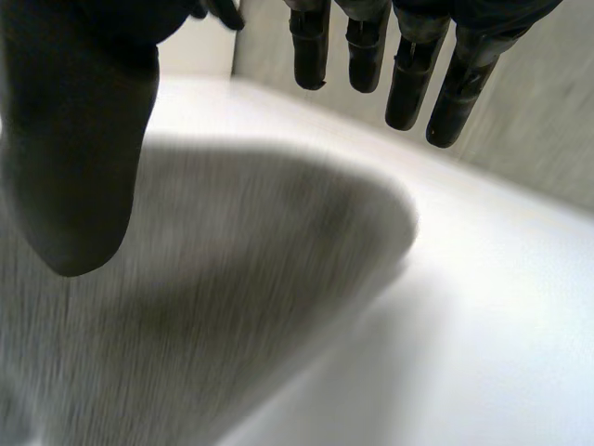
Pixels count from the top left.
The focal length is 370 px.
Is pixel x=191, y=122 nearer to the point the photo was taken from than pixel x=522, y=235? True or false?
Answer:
false
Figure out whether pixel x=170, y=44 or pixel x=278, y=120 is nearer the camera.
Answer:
pixel x=278, y=120
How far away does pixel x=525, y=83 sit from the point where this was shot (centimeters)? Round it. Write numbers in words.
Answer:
fifty-three centimetres
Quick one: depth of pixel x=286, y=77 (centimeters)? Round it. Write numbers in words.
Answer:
eighty centimetres
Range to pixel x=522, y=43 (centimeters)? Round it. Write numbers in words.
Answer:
fifty-one centimetres
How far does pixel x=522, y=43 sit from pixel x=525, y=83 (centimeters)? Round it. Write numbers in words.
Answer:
five centimetres
